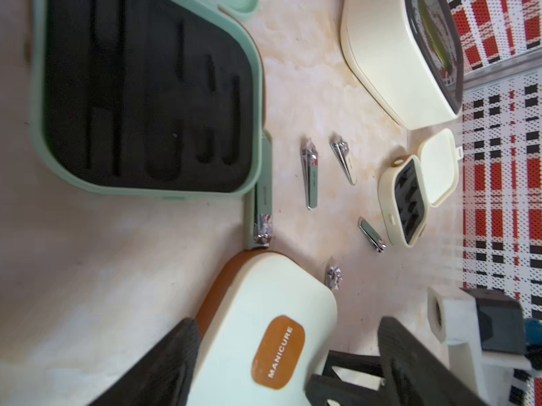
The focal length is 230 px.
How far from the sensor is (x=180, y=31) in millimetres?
132

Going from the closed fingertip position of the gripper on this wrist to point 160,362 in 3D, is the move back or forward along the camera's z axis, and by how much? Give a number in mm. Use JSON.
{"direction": "back", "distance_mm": 23}

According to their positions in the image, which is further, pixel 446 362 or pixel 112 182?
pixel 446 362

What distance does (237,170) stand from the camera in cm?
15.2

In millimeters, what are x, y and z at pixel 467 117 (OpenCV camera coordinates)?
(574, -232, 622)

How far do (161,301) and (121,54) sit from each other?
123 mm

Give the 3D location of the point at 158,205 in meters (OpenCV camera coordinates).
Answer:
(-0.064, 0.001, 0.135)

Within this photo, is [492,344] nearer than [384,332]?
No

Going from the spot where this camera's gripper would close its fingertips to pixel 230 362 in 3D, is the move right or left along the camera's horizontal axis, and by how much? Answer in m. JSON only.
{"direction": "left", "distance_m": 0.030}

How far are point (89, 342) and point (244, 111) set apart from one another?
14.5cm

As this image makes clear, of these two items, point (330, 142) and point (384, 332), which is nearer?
point (384, 332)

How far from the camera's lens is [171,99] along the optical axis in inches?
5.14

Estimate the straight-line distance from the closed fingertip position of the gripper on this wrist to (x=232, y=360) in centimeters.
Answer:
6.6

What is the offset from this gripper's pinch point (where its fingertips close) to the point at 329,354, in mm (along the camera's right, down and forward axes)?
(44, 73, 99)

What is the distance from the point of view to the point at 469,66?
0.574 m

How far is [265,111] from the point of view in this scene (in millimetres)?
154

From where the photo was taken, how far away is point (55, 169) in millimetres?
96

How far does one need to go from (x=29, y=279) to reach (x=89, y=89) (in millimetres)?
82

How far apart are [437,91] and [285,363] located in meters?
0.295

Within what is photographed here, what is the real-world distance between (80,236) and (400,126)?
1.262 feet

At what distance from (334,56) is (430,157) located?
23.5cm

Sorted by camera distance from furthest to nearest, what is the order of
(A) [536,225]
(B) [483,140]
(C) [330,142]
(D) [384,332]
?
(B) [483,140]
(A) [536,225]
(C) [330,142]
(D) [384,332]

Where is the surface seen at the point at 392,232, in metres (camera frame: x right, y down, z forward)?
(0.164, 0.038, 0.297)

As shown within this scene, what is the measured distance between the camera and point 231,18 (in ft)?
0.476

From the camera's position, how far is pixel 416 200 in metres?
0.331

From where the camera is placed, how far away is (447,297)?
145 mm

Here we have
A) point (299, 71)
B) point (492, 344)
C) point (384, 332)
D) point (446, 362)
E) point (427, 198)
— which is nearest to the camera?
point (384, 332)
